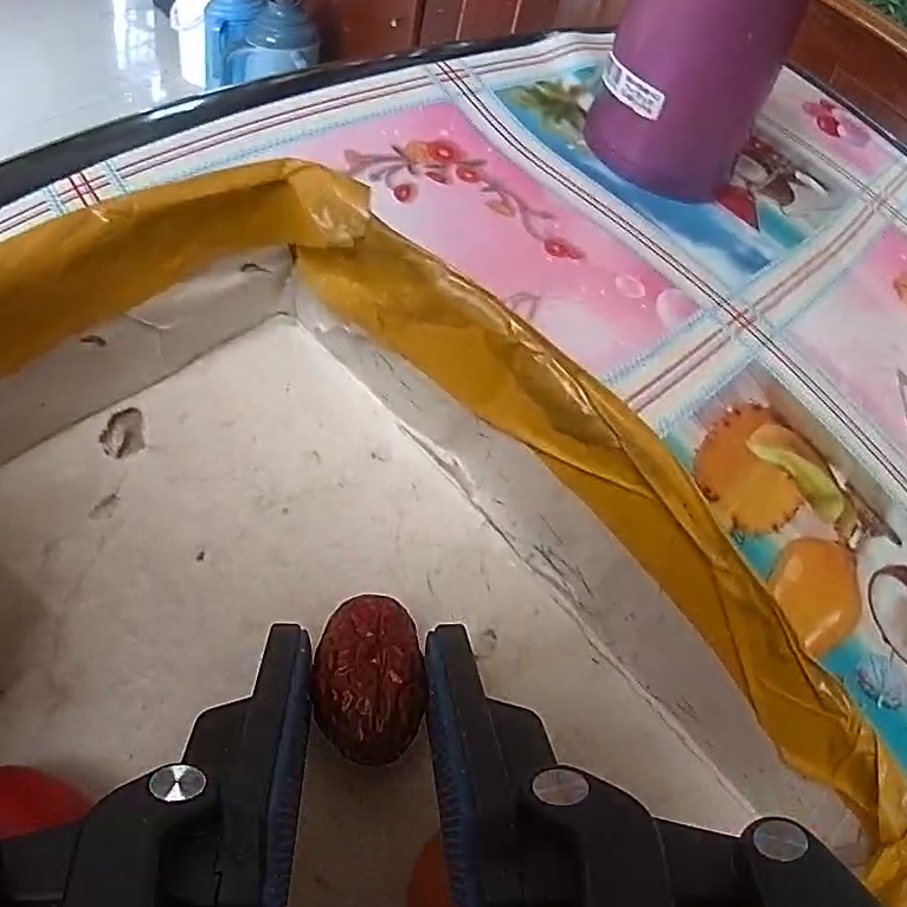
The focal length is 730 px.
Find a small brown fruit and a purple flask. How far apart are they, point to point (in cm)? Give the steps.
Small brown fruit: pixel (367, 669), depth ≈ 11.4 cm
Purple flask: pixel (735, 1), depth ≈ 18.0 cm
Difference across the image ≈ 21.9 cm
Depth difference = 18.0 − 11.4 = 6.6 cm
Straight-line distance = √(difference across the image² + depth difference²) = √(21.9² + 6.6²) = 22.9 cm
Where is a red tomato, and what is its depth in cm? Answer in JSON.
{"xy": [12, 797], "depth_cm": 9.2}
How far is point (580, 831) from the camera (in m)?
0.068
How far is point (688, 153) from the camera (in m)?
0.227
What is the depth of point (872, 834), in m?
0.089
